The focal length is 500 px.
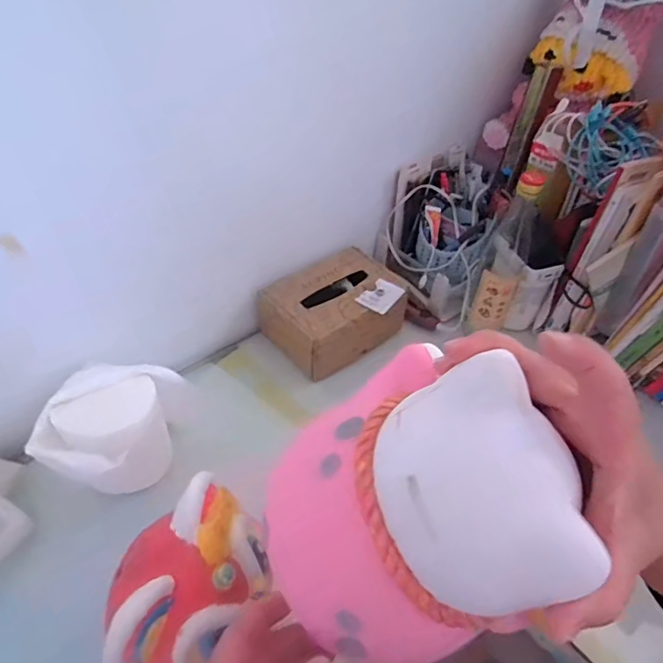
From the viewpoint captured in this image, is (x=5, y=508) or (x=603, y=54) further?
(x=603, y=54)

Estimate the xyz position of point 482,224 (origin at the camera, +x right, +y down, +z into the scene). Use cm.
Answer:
(22.8, -16.2, 75.2)

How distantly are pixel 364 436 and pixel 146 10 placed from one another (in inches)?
38.24

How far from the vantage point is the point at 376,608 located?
0.835ft

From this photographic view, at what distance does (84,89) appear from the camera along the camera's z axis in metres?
0.88

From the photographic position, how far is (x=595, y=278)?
26.56 inches

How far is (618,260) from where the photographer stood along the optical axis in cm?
64.4

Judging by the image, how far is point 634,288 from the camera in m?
0.66

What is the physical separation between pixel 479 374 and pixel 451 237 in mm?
582

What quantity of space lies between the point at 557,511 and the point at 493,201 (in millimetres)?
635

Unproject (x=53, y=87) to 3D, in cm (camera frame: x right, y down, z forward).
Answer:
(-47.4, -41.6, 85.1)

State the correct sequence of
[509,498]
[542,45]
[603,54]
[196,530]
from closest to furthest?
1. [509,498]
2. [196,530]
3. [603,54]
4. [542,45]

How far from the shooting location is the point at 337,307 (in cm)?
70.0

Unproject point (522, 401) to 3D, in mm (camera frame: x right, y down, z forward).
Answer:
(93, 34, 246)

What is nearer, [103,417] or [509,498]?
[509,498]

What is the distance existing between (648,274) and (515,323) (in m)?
0.20

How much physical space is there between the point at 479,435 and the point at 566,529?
53 millimetres

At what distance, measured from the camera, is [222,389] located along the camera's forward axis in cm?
70.0

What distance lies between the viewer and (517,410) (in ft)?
0.80

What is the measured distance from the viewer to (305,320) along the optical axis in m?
0.68

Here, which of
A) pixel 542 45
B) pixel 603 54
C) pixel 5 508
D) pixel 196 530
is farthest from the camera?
pixel 542 45

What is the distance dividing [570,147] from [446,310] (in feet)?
0.96

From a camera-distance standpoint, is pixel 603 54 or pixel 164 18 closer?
pixel 603 54
